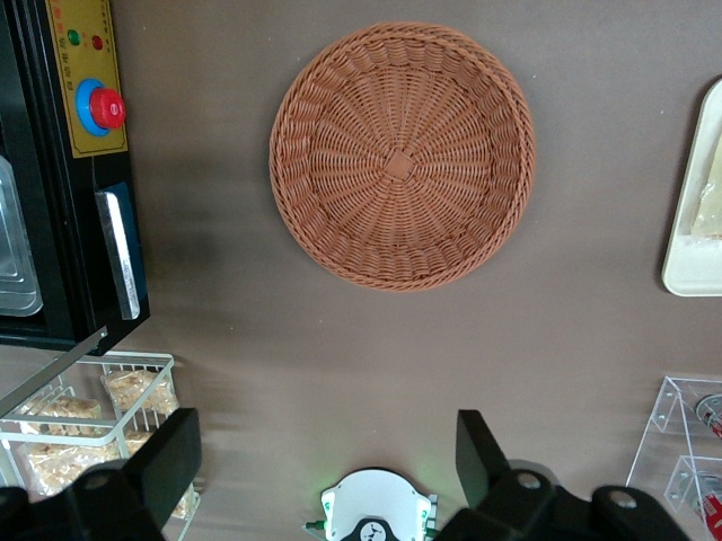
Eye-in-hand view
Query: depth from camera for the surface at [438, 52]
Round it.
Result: 45 centimeters
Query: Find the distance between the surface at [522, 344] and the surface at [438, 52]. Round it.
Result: 40 centimeters
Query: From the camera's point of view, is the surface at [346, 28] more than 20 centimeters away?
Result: yes
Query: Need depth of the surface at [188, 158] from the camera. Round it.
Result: 55 centimeters
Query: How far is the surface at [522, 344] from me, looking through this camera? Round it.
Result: 62 centimeters
